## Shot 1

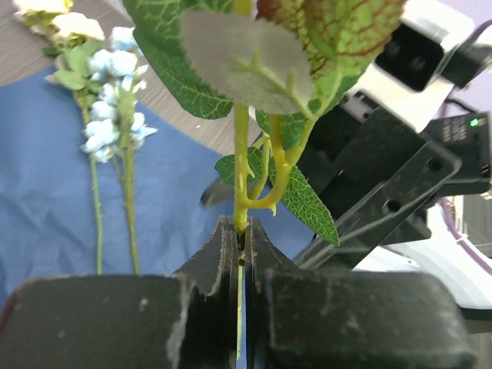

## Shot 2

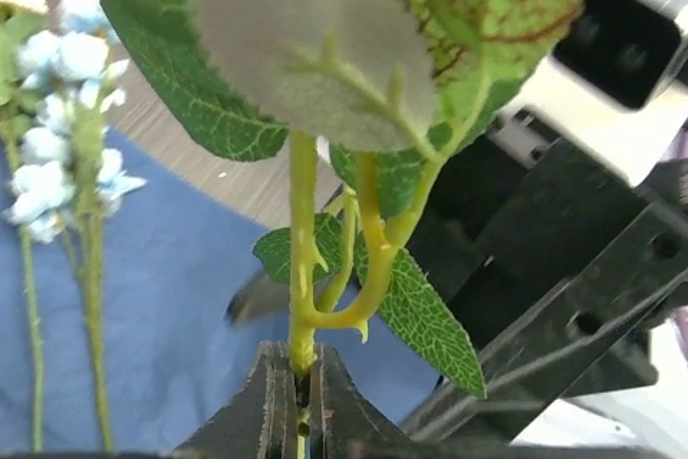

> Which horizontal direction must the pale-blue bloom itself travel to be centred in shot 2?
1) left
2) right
2) right
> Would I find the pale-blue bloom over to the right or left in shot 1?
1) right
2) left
2) left
